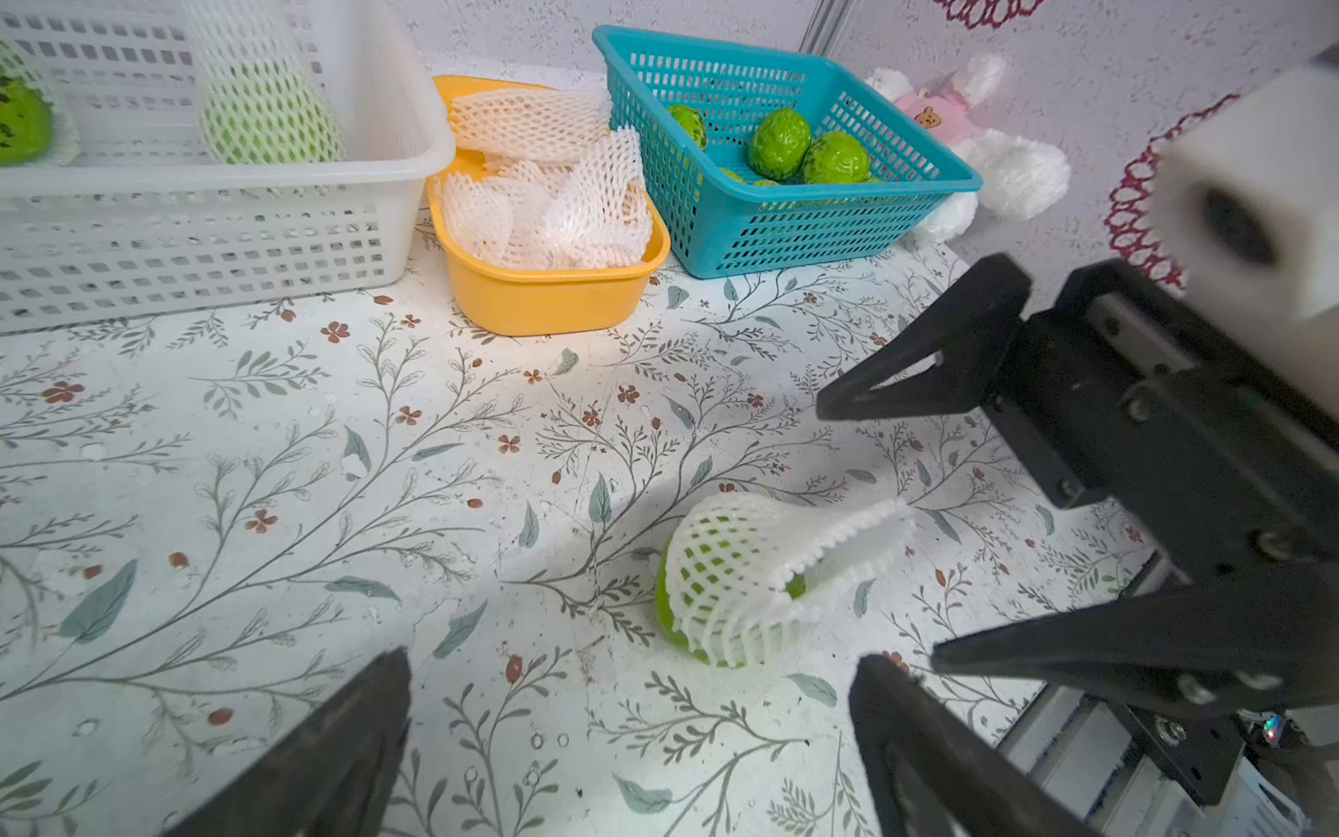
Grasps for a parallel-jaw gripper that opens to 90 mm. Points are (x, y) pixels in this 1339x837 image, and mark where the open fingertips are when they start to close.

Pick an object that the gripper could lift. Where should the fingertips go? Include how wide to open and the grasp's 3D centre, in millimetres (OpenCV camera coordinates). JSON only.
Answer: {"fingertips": [[785, 485], [792, 659]], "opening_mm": 74, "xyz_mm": [67, 62, 207]}

